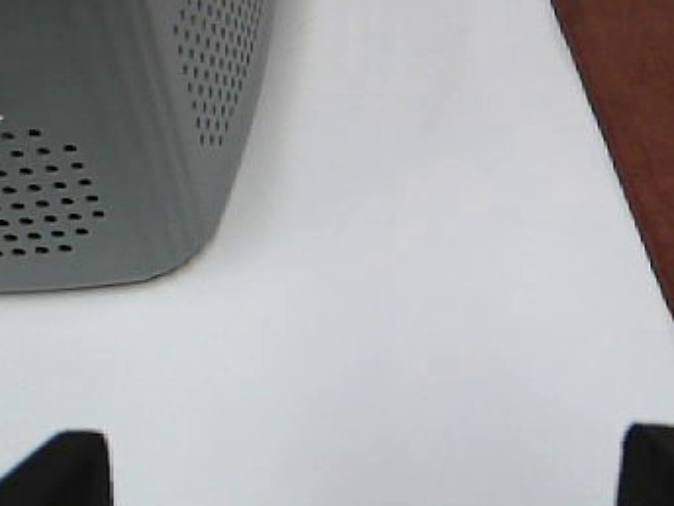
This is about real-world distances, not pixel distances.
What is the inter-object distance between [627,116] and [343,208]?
162 millimetres

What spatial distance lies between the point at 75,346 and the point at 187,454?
8.1 centimetres

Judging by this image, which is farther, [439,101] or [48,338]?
[439,101]

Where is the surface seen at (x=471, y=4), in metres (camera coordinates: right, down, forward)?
(0.082, -0.151, 0.586)

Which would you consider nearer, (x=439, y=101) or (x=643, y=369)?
(x=643, y=369)

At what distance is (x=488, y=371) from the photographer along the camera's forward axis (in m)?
0.419

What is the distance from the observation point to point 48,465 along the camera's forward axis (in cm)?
10.5

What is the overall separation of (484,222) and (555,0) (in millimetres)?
182

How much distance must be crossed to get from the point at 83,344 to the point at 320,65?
21.6 cm

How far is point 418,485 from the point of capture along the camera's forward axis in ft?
1.274

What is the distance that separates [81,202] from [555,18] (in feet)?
1.010

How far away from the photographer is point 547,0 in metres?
0.581

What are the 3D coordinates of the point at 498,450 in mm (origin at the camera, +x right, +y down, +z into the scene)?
(66, 80, 395)

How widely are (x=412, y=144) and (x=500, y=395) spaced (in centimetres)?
15.8

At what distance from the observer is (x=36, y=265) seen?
446 mm

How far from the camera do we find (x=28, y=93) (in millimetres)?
366

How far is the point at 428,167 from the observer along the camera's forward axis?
501 millimetres

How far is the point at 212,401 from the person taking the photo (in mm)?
422

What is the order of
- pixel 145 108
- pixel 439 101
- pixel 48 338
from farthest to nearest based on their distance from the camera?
pixel 439 101
pixel 48 338
pixel 145 108

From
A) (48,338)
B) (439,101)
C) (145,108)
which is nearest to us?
(145,108)

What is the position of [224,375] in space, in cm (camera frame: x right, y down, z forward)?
(-5.0, 5.4, 42.9)

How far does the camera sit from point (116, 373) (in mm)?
435

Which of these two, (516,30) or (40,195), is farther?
(516,30)
